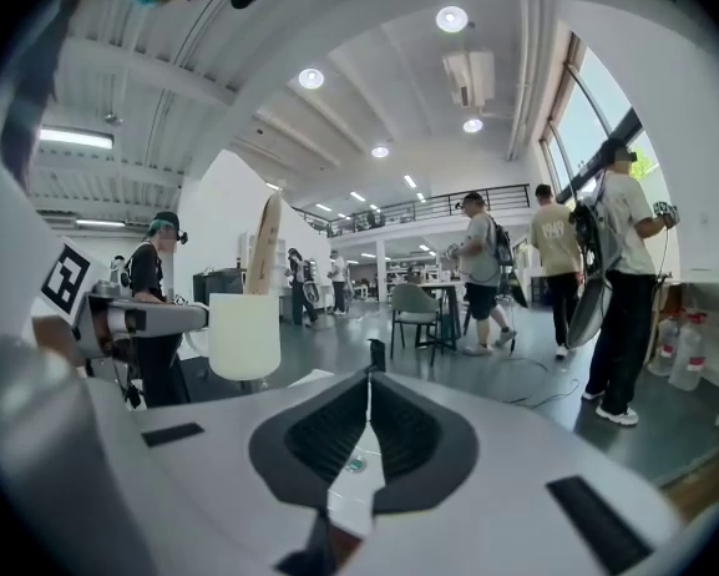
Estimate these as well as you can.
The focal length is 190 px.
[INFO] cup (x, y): (246, 333)
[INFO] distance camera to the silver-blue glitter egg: Silver-blue glitter egg not found
